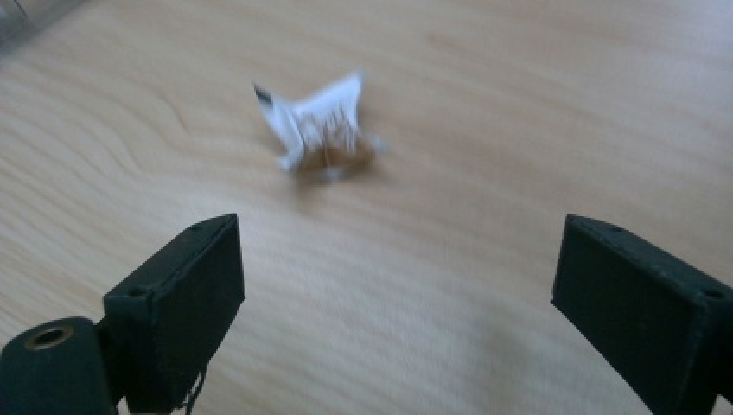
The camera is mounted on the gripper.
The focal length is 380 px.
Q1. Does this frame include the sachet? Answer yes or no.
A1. Yes.

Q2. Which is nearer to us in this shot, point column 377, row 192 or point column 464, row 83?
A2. Point column 377, row 192.

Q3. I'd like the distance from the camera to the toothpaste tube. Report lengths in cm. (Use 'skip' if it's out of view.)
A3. skip

